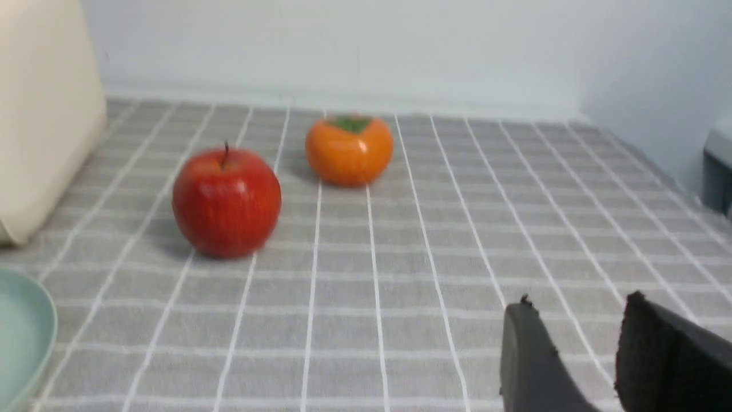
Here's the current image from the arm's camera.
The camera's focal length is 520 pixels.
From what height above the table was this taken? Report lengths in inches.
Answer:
9.8 inches
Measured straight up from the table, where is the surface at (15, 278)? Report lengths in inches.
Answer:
0.7 inches
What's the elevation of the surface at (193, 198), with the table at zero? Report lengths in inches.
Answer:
2.2 inches
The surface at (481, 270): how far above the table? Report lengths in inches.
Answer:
0.0 inches
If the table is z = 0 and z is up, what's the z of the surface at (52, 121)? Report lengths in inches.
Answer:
3.1 inches
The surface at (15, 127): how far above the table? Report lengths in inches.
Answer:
3.8 inches
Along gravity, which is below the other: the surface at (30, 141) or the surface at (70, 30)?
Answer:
the surface at (30, 141)
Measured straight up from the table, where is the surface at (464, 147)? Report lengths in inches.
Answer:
0.0 inches
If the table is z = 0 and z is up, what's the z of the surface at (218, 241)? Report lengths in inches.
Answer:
1.0 inches
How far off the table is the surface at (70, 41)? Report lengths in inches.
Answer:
4.9 inches
